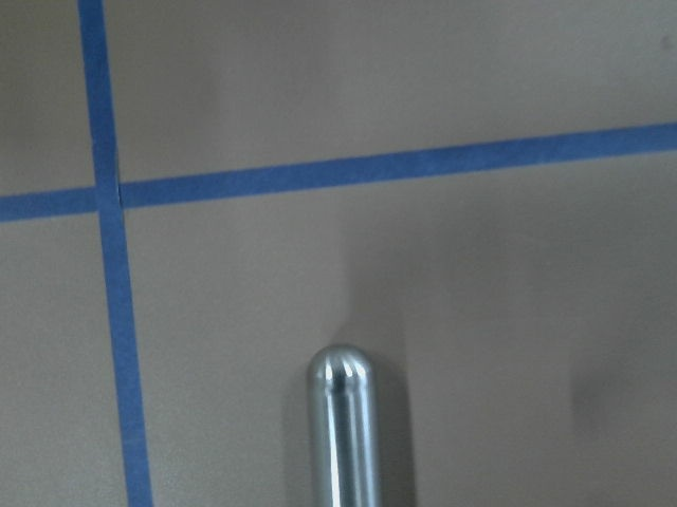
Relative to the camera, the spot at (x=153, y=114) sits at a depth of 0.182 metres.
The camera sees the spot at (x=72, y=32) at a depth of 0.184 metres.
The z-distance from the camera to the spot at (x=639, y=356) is 0.173 metres.
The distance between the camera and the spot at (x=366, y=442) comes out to 0.171 metres.
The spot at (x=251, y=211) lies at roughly 0.181 metres from the camera.
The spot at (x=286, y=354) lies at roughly 0.181 metres from the camera.
